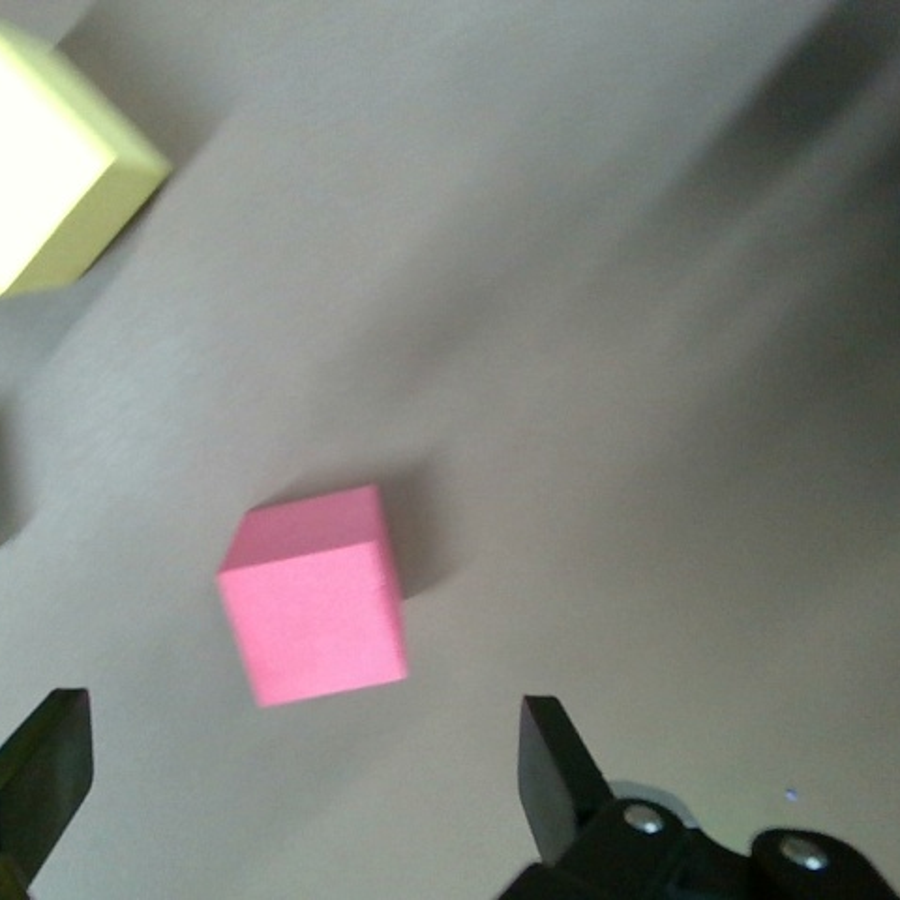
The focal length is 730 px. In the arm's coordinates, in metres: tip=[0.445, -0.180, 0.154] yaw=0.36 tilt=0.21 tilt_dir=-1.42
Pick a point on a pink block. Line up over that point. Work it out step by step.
Pink block: at (306, 576)
Spot straight below the gripper: (337, 537)
Error right in the image ≈ -0.011 m
Error up in the image ≈ -0.012 m
Image right, in the arm's axes = (cos(yaw), sin(yaw)) = (cos(0.36), sin(0.36)) = (0.936, 0.352)
Image up, in the arm's axes = (-sin(yaw), cos(yaw)) = (-0.352, 0.936)
Move = error right × image right + error up × image up = -0.011 × (0.936, 0.352) + (-0.012) × (-0.352, 0.936) = (-0.006, -0.015) m
New position = tip + move = (0.445, -0.180) + (-0.006, -0.015) = (0.439, -0.195) m
Distance to move = √((-0.006)² + (-0.015)²) = 0.016 m
Lined up before the move (within 0.02 m)? 0.016 < 0.02, so yes
